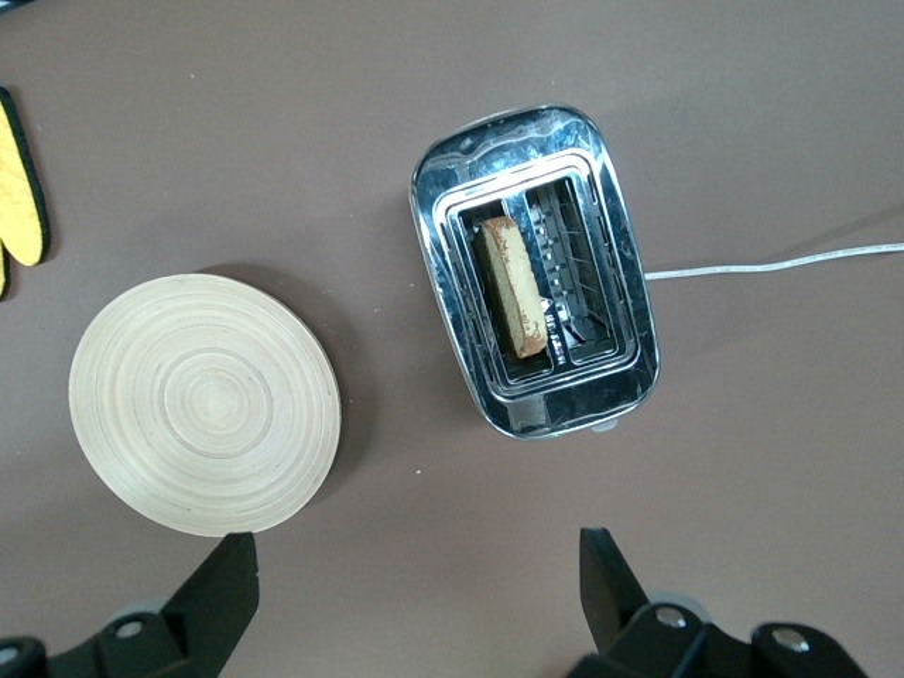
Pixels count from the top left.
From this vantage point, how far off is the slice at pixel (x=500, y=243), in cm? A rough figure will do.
38 cm.
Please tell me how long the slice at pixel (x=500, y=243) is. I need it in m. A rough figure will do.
0.10 m.
